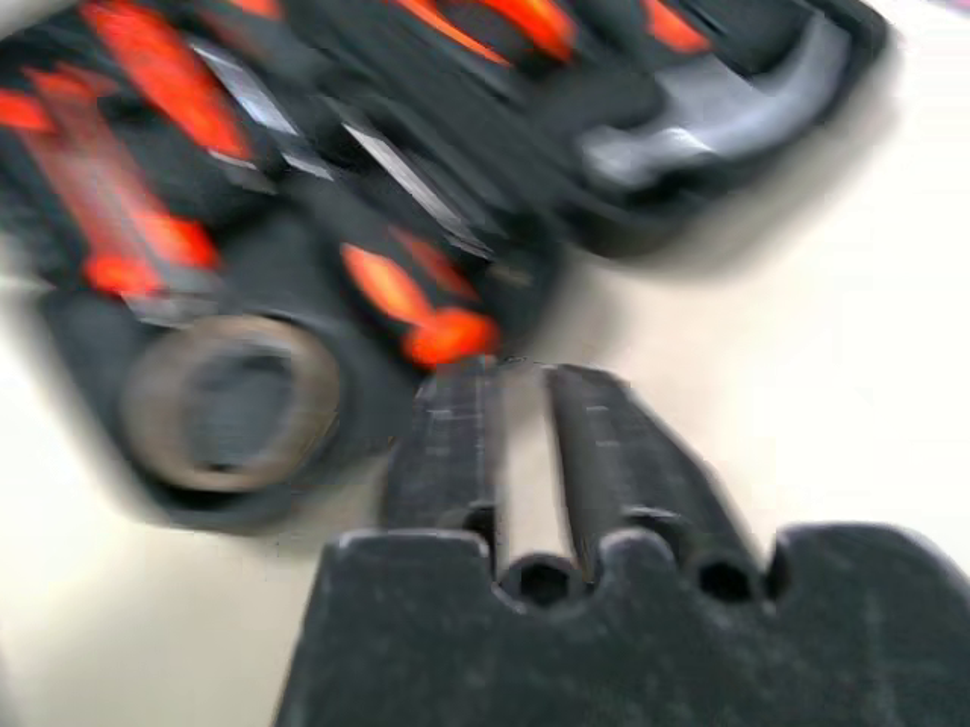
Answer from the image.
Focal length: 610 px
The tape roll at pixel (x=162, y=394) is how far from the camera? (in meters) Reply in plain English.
Looking through the camera, the tape roll at pixel (x=162, y=394) is about 0.165 meters away.
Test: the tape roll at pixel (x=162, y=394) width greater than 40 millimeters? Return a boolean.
true
